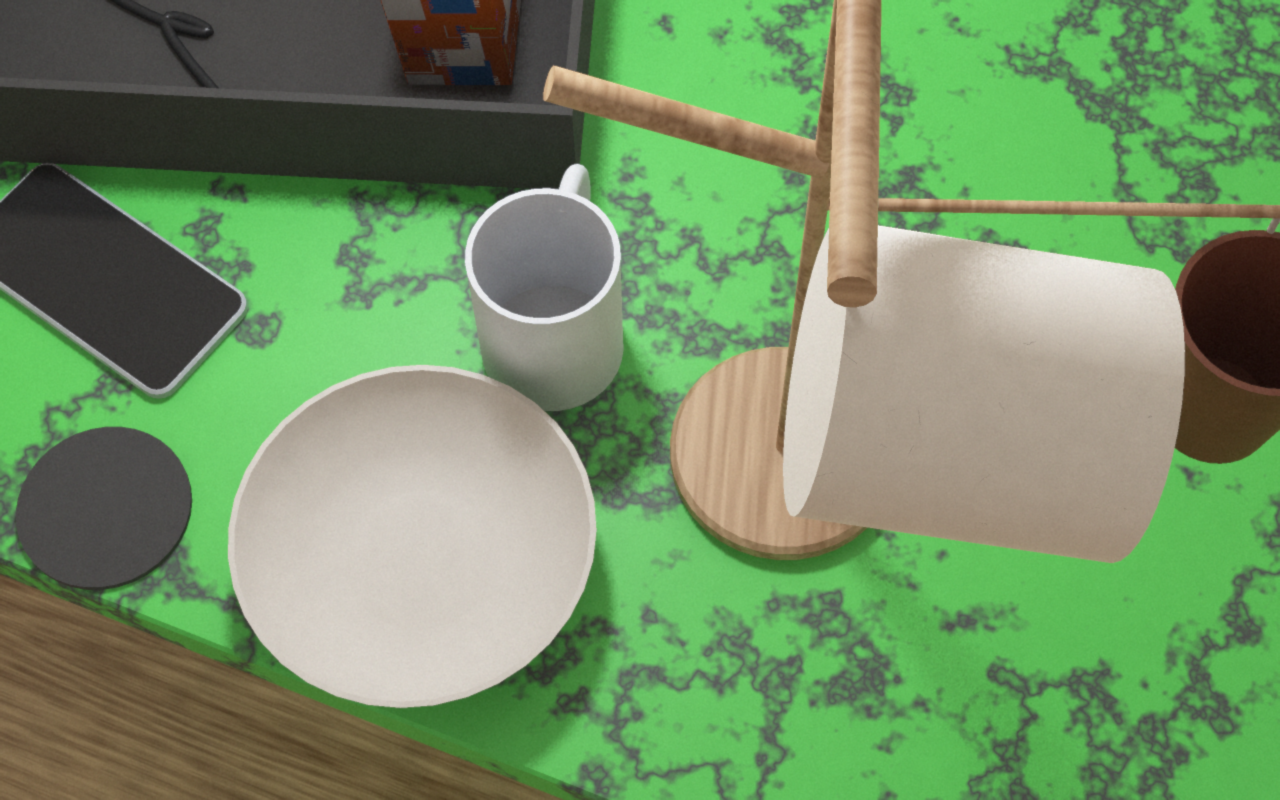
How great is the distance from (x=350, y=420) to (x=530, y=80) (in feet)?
0.793

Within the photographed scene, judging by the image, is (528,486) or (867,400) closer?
(867,400)

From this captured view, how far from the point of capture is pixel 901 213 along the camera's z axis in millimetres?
1100

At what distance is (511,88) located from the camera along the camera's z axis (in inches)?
44.66

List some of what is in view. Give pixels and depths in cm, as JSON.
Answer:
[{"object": "phone", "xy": [111, 282], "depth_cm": 107.5}]

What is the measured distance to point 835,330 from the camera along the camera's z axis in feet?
1.872

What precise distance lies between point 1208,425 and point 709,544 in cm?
28.8

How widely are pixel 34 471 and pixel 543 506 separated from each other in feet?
0.874

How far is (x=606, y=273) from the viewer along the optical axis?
1031mm

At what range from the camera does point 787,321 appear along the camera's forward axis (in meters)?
1.071

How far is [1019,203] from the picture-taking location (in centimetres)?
79.7

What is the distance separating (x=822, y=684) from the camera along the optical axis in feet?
3.227

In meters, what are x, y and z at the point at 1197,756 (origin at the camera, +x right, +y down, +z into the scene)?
(0.270, 0.173, 0.966)

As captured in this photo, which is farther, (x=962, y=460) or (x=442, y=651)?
(x=442, y=651)

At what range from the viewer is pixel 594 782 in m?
0.963

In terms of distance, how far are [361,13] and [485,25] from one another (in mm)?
113

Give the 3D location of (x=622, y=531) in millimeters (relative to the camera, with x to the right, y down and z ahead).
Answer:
(-9, 67, 1019)

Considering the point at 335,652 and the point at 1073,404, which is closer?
the point at 1073,404
